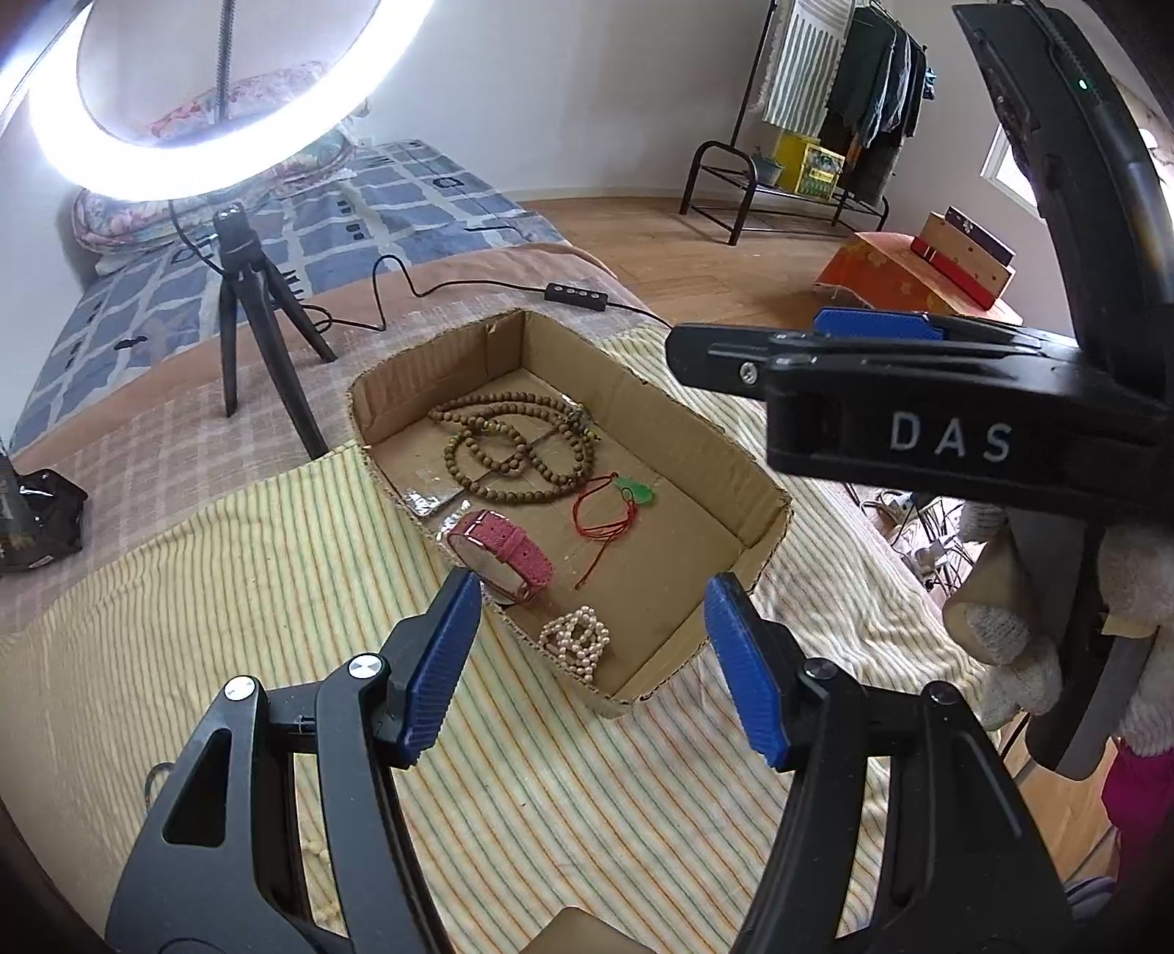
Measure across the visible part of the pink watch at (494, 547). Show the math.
Actual size ≈ 5.5 cm
Opposite edges: (462, 519), (541, 588)
Size in the image = √((541 - 462)² + (588 - 519)²) = 105 px
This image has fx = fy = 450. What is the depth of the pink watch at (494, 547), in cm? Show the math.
Distance from the camera = focal length · actual size / size in the image = 450 · 5.5 / 105 = 23.6 cm
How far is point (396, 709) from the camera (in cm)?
6.6
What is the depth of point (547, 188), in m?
1.584
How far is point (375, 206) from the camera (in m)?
0.676
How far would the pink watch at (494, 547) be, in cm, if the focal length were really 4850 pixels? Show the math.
Distance from the camera = focal length · actual size / size in the image = 4850 · 5.5 / 105 = 254.0 cm
